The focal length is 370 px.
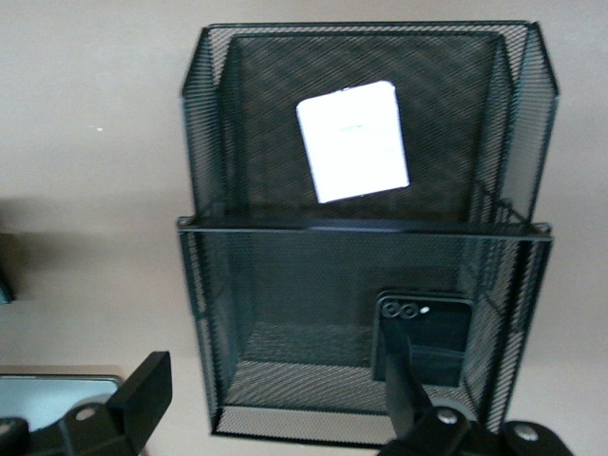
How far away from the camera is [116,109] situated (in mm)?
376

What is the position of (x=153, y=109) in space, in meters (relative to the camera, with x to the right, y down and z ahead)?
(-0.156, -0.122, 0.373)

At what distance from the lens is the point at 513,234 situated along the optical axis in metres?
0.236

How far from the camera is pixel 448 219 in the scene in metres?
0.389

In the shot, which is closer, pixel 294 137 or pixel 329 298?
pixel 294 137

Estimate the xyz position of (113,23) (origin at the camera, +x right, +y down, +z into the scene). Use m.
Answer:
(-0.183, -0.196, 0.346)

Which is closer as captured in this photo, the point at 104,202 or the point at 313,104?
the point at 313,104

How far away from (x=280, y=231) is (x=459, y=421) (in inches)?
6.21

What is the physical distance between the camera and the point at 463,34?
0.323 m

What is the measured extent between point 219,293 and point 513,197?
253mm

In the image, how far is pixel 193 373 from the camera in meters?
0.500

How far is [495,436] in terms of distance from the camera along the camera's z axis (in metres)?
0.103

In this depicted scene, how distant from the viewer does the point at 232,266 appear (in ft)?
1.177

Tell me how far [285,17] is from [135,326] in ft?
1.335

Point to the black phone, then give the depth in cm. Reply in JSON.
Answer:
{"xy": [425, 337], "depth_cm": 28.5}

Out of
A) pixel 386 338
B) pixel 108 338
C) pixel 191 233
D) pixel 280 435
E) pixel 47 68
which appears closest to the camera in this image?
pixel 191 233

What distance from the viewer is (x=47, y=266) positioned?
455 millimetres

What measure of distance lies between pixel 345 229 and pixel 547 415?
0.444 meters
